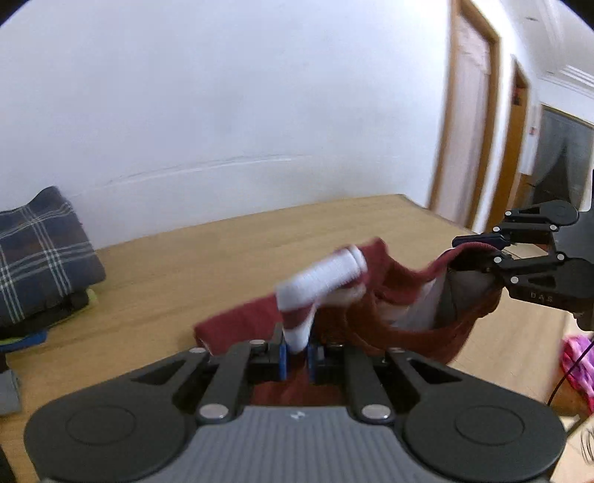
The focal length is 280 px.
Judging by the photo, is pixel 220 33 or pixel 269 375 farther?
pixel 220 33

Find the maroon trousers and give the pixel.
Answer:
(375, 320)

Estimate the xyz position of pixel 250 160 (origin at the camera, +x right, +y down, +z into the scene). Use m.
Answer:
(-0.135, -0.278, 0.730)

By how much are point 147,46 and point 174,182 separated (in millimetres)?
368

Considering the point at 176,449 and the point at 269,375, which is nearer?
the point at 176,449

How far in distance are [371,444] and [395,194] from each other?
1.123m

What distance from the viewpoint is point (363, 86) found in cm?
80.1

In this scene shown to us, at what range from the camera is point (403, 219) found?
83.2 centimetres

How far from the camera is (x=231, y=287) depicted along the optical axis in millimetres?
478

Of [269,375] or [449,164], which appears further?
[449,164]

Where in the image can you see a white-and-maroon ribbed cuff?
[323, 279]

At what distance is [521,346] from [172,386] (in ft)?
1.885

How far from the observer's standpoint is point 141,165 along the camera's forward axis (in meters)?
0.571

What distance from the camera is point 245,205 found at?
2.561 ft

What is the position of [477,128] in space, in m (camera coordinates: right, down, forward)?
(1.118, -0.820, 1.322)

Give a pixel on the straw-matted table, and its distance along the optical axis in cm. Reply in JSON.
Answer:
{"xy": [208, 260], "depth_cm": 55.1}

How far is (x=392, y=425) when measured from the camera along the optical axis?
55 millimetres

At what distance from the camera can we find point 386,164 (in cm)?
102.0

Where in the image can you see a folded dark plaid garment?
(41, 256)

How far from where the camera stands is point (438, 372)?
0.249 feet

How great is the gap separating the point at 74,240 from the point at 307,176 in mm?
685
